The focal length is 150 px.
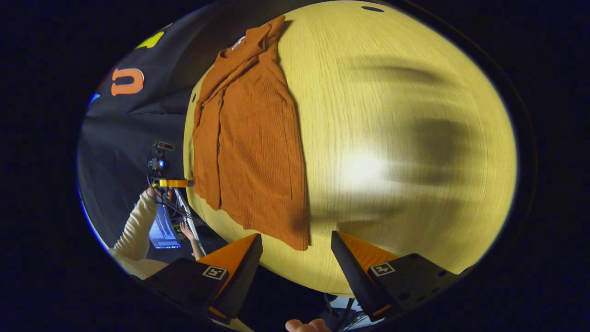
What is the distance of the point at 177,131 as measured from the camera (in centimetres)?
78.3

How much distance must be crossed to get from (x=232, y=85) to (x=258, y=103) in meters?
0.147

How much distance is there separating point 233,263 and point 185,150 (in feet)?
2.489

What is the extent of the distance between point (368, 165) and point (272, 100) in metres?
0.157

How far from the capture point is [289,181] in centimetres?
18.0

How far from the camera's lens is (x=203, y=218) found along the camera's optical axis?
46.8 cm

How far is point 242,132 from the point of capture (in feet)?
0.771

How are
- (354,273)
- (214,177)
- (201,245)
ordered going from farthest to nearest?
(201,245) > (214,177) > (354,273)

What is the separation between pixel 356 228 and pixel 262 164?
0.155m

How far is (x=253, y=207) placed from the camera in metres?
0.224

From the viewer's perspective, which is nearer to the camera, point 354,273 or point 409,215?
point 354,273

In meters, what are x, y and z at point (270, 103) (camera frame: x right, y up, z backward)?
(-0.036, 0.106, -0.186)

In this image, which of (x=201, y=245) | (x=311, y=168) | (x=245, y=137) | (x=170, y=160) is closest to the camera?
(x=311, y=168)

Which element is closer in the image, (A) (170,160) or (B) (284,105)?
(B) (284,105)

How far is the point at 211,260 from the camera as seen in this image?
0.076 meters

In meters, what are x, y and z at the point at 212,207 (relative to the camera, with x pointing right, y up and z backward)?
(-0.230, -0.117, -0.346)

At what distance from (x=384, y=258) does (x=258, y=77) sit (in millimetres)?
317

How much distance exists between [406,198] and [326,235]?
0.342 feet

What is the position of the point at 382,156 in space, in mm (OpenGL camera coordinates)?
(79, 14, -118)

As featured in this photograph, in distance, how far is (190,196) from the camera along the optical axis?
585mm

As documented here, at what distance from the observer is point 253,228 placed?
9.20 inches

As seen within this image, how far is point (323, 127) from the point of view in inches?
6.05
